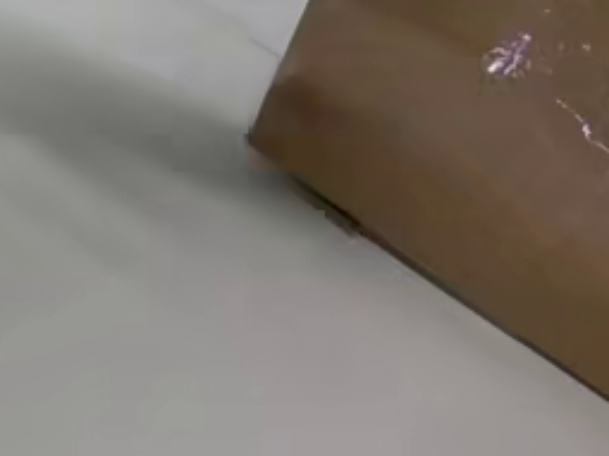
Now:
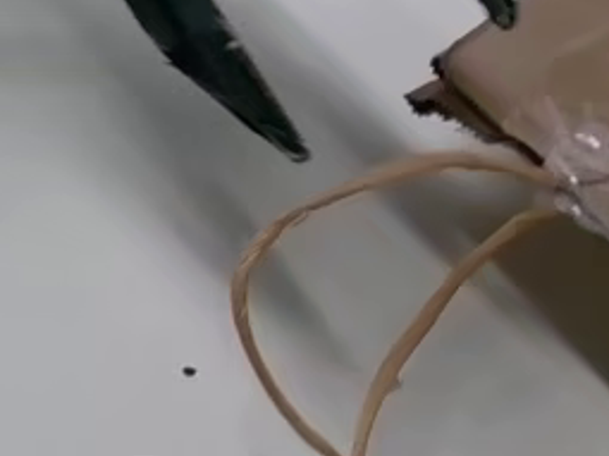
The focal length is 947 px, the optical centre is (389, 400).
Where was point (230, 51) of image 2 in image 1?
moved
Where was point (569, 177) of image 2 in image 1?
moved
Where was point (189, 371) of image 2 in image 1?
out of view
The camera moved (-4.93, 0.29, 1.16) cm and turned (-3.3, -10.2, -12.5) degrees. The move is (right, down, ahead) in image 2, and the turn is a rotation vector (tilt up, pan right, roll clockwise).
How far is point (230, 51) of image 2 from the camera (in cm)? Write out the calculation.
Same point in image 1: it moved, so can't triangulate
Estimated depth ≈ 20.9 cm
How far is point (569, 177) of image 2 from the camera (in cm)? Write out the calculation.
Same point in image 1: it moved, so can't triangulate
Estimated depth ≈ 21.1 cm
